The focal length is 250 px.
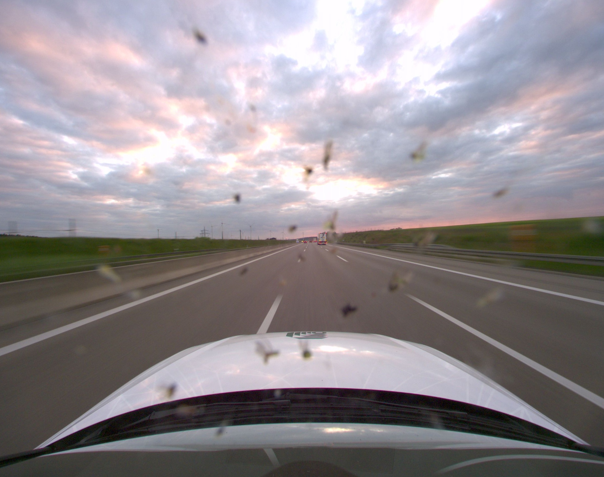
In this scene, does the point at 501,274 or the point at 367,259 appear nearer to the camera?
the point at 501,274

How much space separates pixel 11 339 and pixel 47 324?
737 millimetres

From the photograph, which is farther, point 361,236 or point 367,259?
point 361,236

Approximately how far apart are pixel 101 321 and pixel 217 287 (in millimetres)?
3529

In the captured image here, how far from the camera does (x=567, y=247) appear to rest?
12.1 m

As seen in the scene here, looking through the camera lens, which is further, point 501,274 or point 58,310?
point 501,274

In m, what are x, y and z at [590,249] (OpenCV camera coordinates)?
(13.40, 0.52, 11.38)

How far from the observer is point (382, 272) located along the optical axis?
11033 millimetres

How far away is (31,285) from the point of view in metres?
5.13

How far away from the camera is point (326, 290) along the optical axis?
7442 millimetres

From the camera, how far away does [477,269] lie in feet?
38.7

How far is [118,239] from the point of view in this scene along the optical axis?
4033 centimetres

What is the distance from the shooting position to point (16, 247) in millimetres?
24932

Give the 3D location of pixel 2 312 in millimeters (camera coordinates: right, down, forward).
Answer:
(-5533, 1343, 4569)

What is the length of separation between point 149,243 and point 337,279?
46821 millimetres

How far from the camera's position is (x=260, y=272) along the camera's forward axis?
12.0 metres

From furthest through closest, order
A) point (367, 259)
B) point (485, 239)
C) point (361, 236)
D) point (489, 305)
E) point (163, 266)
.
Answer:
point (361, 236)
point (485, 239)
point (367, 259)
point (163, 266)
point (489, 305)

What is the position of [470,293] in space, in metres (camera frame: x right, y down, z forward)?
(4.61, 1.48, 6.69)

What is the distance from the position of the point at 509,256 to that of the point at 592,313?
9191mm

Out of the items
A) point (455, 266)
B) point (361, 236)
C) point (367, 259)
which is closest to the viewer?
point (455, 266)

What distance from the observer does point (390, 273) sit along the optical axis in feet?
35.7

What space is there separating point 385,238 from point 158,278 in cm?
4504

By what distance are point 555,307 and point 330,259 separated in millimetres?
14738
